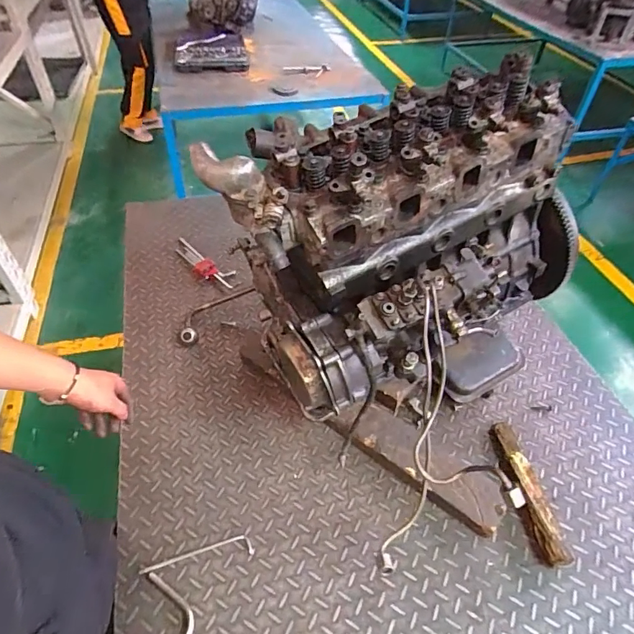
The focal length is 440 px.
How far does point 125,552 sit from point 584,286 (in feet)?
7.837

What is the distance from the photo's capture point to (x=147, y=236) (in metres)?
1.323

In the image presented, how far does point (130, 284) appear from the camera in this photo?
3.782 feet

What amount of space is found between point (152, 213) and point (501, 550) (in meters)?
1.274

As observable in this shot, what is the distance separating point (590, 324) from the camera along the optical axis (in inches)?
90.48

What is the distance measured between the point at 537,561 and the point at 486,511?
0.112 meters

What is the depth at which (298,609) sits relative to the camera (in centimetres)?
70.3

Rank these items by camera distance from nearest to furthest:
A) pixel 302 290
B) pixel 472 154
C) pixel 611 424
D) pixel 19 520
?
pixel 19 520
pixel 472 154
pixel 302 290
pixel 611 424

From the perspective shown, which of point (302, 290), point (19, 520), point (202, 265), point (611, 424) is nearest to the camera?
point (19, 520)

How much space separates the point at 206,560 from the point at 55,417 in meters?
1.274

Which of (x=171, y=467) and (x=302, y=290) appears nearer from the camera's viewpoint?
(x=302, y=290)

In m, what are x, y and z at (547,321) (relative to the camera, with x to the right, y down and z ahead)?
(0.590, 0.012, 1.133)

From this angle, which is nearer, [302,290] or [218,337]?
[302,290]

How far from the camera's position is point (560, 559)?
73.4 cm

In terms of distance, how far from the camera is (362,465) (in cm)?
87.0

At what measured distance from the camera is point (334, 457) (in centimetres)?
87.6

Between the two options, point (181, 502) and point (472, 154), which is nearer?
point (472, 154)

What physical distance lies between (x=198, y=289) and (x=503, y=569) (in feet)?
2.967

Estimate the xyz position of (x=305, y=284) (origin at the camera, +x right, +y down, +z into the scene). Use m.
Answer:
(-0.019, -0.055, 0.742)

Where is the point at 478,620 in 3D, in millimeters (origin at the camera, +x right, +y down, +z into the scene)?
(255, 481, 700)

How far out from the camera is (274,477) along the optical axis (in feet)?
2.788

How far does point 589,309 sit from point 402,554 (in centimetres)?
204.1

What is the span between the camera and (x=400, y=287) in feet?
1.973
